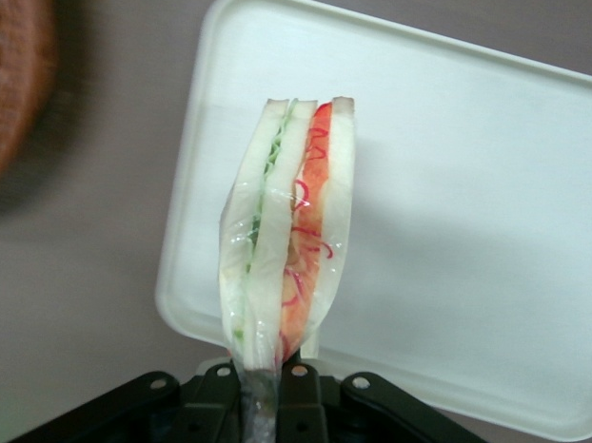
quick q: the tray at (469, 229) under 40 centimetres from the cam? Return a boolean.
True

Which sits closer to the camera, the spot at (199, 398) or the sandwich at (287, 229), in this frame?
The spot at (199, 398)

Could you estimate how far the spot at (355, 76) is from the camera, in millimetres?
254 millimetres

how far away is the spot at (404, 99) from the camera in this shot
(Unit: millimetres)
254 millimetres

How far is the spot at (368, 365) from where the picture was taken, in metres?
0.308 metres

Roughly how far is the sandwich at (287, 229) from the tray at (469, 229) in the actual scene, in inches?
6.8 inches

